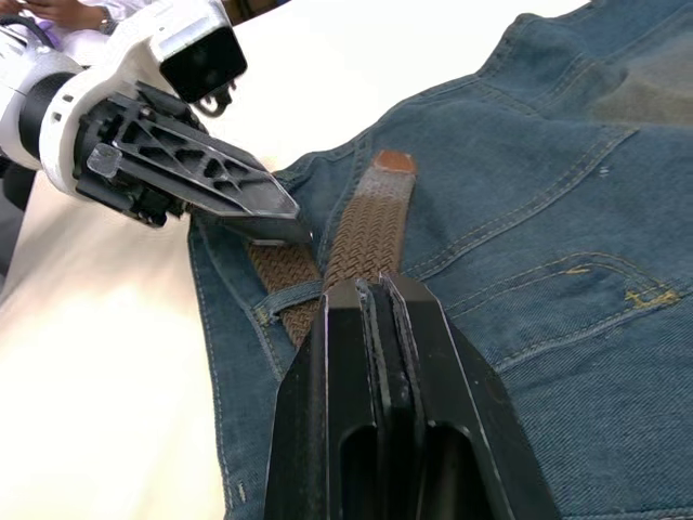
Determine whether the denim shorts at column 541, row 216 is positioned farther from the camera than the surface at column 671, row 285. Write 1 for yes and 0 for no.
1
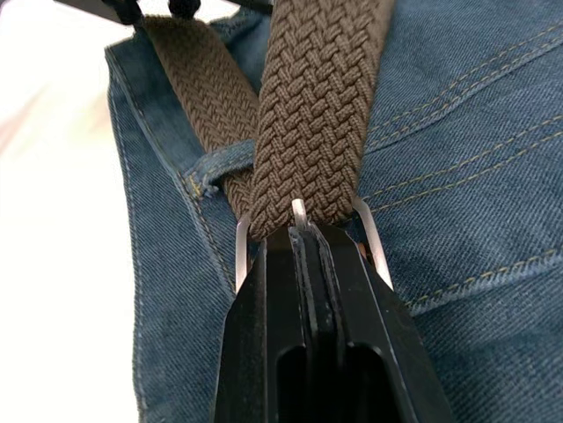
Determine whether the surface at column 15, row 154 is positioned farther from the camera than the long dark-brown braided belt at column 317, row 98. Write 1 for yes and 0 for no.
1
